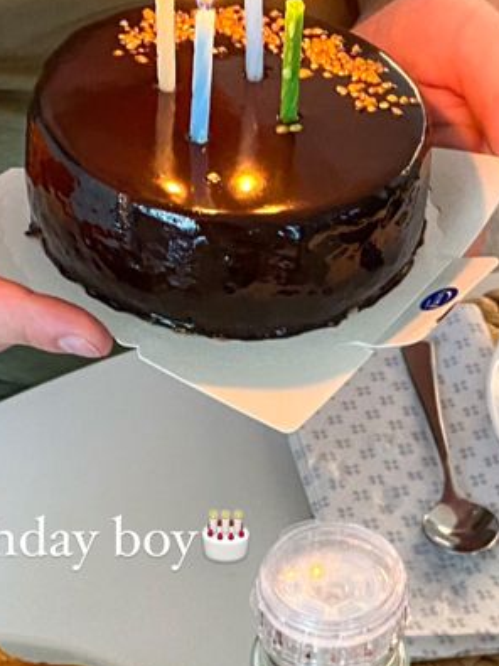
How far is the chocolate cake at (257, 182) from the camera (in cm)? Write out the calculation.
Endpoints: (24, 174), (427, 174)
Actual size ~ 19.5 cm
Size in pixels = 427 - 24 = 403 px
Focal length ~ 1750 px
Distance = focal length * actual size / size in pixels = 1750 * 19.5 / 403 = 84.7 cm
